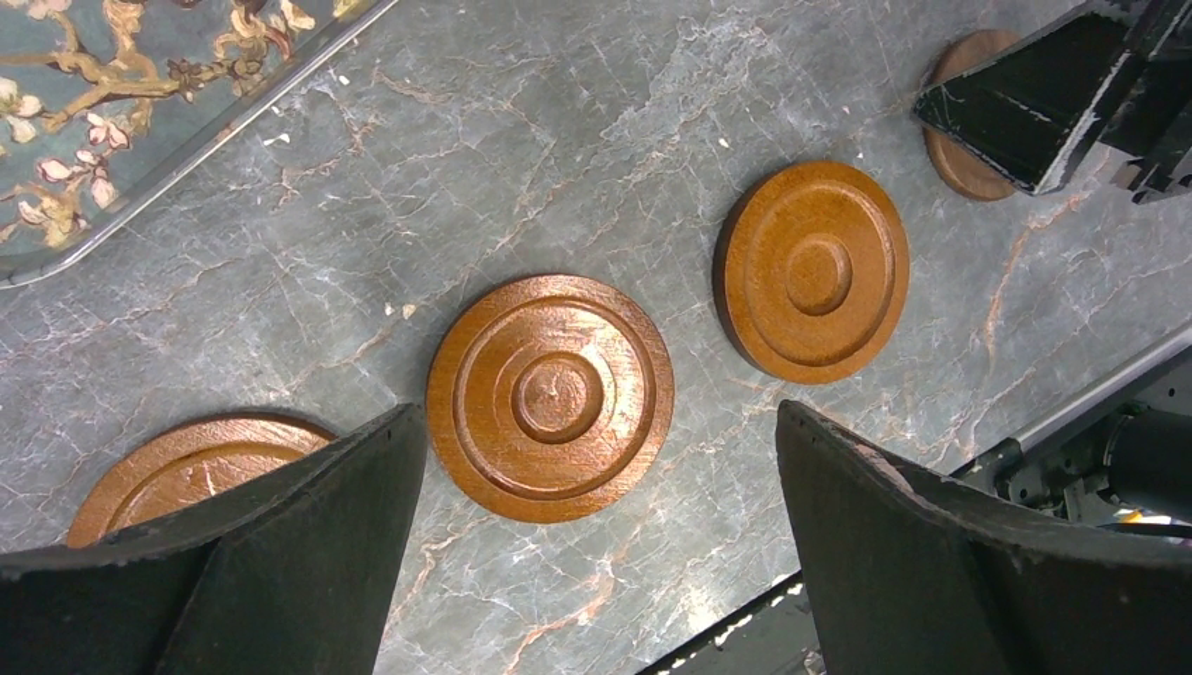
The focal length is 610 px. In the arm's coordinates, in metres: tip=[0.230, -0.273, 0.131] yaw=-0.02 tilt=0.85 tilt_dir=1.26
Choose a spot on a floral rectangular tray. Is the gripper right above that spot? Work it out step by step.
Floral rectangular tray: pixel (134, 76)
Where the gripper would land: (516, 365)
Error right in the image ≈ -0.130 m
Error up in the image ≈ 0.105 m
Image right, in the arm's axes = (cos(yaw), sin(yaw)) = (cos(-0.02), sin(-0.02)) = (1.000, -0.020)
Image up, in the arm's axes = (-sin(yaw), cos(yaw)) = (0.020, 1.000)
Move = error right × image right + error up × image up = -0.130 × (1.000, -0.020) + 0.105 × (0.020, 1.000) = (-0.128, 0.108) m
Target = tip + move = (0.230, -0.273) + (-0.128, 0.108) = (0.102, -0.165) m
Length of the move = √((-0.128)² + 0.108²) = 0.167 m
Lined up (within 0.02 m)? 0.167 ≥ 0.02, so no
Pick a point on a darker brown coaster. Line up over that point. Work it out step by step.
Darker brown coaster: pixel (553, 380)
Where the gripper would land: (516, 365)
Error right in the image ≈ 0.016 m
Error up in the image ≈ -0.008 m
Image right, in the arm's axes = (cos(yaw), sin(yaw)) = (cos(-0.02), sin(-0.02)) = (1.000, -0.020)
Image up, in the arm's axes = (-sin(yaw), cos(yaw)) = (0.020, 1.000)
Move = error right × image right + error up × image up = 0.016 × (1.000, -0.020) + (-0.008) × (0.020, 1.000) = (0.016, -0.008) m
Target = tip + move = (0.230, -0.273) + (0.016, -0.008) = (0.246, -0.281) m
Length of the move = √(0.016² + (-0.008)²) = 0.018 m
Lined up to begin with (within 0.02 m)? 0.018 < 0.02, so yes
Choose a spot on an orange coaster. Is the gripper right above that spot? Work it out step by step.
Orange coaster: pixel (208, 456)
Where the gripper would land: (516, 365)
Error right in the image ≈ -0.115 m
Error up in the image ≈ -0.029 m
Image right, in the arm's axes = (cos(yaw), sin(yaw)) = (cos(-0.02), sin(-0.02)) = (1.000, -0.020)
Image up, in the arm's axes = (-sin(yaw), cos(yaw)) = (0.020, 1.000)
Move = error right × image right + error up × image up = -0.115 × (1.000, -0.020) + (-0.029) × (0.020, 1.000) = (-0.116, -0.027) m
Target = tip + move = (0.230, -0.273) + (-0.116, -0.027) = (0.114, -0.300) m
Length of the move = √((-0.116)² + (-0.027)²) = 0.119 m
Lined up (within 0.02 m)? 0.119 ≥ 0.02, so no
